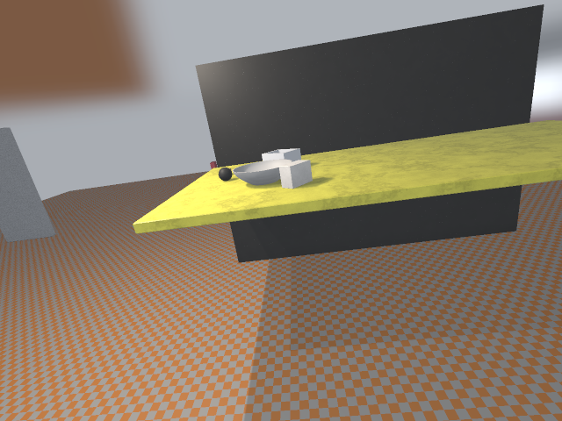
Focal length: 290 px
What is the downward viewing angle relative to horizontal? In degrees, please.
18
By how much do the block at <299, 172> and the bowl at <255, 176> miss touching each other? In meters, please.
0.027
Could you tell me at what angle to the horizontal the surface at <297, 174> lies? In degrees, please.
90
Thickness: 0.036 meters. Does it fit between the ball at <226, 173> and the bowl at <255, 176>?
Yes.
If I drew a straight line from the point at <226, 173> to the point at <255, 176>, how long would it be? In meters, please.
0.226
